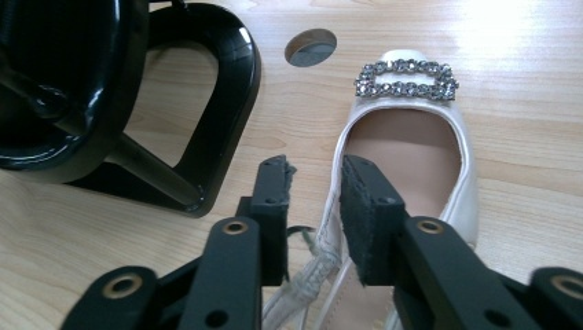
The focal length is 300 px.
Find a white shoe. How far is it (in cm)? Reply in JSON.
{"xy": [406, 132], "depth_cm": 19.2}
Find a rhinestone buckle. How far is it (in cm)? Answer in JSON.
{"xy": [437, 92], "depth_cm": 16.4}
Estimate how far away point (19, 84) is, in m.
0.117
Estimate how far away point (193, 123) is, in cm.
27.4
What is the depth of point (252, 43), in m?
0.286
